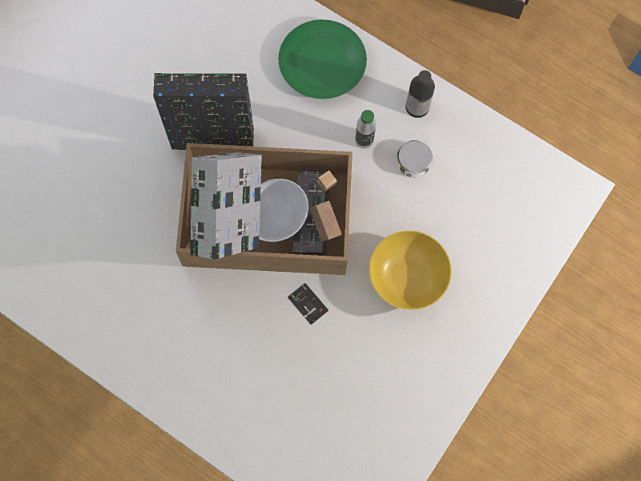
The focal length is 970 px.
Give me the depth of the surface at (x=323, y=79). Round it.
240 centimetres.
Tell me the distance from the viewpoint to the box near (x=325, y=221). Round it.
214 centimetres.
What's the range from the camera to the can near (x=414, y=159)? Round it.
230 centimetres.
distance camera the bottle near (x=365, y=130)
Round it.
225 centimetres.
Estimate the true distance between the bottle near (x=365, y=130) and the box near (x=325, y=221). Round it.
26 centimetres.
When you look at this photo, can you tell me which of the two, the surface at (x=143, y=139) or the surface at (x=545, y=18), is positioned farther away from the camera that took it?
The surface at (x=545, y=18).
